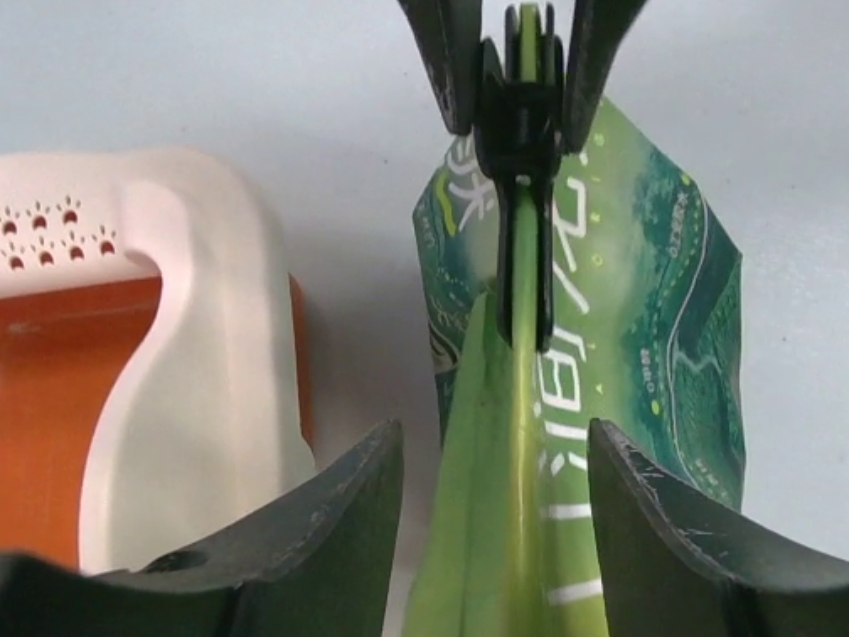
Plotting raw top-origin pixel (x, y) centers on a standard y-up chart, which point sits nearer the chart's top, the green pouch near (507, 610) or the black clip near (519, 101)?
The green pouch
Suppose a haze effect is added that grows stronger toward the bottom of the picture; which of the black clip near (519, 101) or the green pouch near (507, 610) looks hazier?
The green pouch
